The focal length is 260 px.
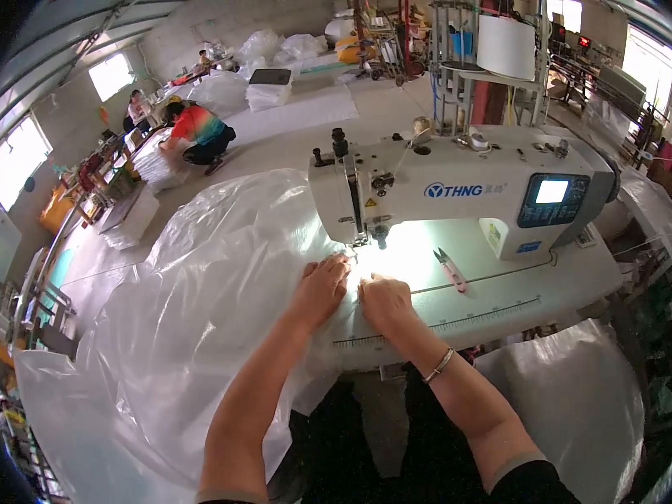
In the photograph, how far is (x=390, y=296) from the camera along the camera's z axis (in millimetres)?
372

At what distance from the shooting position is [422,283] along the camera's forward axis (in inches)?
16.64

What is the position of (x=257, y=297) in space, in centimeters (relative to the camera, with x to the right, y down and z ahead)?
(-13.9, 7.9, 43.5)

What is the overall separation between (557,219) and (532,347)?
18.54 inches

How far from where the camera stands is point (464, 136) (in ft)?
0.933

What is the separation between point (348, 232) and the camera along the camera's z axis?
37.4 cm

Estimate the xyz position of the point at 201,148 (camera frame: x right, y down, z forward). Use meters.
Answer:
(-1.223, -0.926, 1.961)

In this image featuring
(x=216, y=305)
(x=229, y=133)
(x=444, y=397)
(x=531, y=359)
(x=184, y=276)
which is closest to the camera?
(x=444, y=397)

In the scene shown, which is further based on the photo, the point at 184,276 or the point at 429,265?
the point at 429,265

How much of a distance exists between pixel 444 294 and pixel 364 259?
0.159m

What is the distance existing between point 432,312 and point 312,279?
206 mm

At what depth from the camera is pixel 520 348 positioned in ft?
1.853

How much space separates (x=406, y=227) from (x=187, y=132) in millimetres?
2356

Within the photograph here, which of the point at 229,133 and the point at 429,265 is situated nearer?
the point at 429,265

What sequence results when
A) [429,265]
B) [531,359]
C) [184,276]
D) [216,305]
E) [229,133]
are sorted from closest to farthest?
[184,276]
[216,305]
[429,265]
[531,359]
[229,133]

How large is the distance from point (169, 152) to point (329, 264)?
227.8 cm

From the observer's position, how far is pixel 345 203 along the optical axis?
0.322m

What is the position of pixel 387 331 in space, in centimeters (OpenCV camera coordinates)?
(7.5, 11.7, 36.2)

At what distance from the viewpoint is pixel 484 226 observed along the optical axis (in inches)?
17.67

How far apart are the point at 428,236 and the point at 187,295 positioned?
1.453 ft

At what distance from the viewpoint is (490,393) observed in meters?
0.259

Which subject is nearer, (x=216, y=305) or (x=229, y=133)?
(x=216, y=305)

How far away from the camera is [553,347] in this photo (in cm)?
53.0
